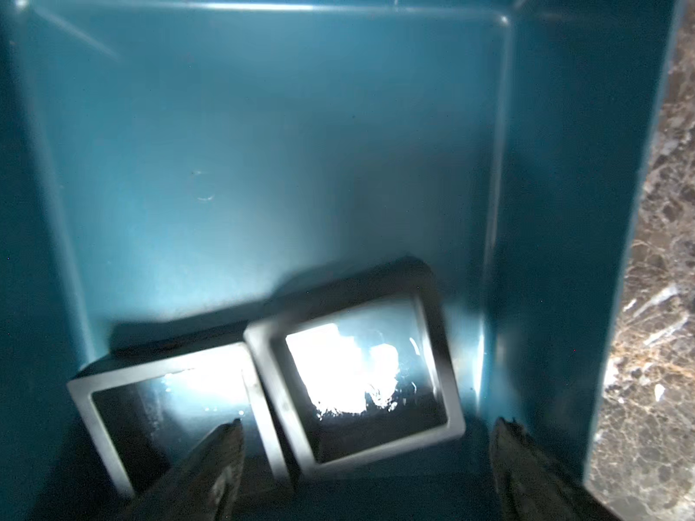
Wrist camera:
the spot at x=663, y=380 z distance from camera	13.8 cm
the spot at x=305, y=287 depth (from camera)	12.9 cm
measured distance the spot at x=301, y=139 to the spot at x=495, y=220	8.7 cm
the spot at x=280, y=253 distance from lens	12.6 cm
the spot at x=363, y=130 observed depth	11.8 cm
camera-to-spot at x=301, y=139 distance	11.9 cm
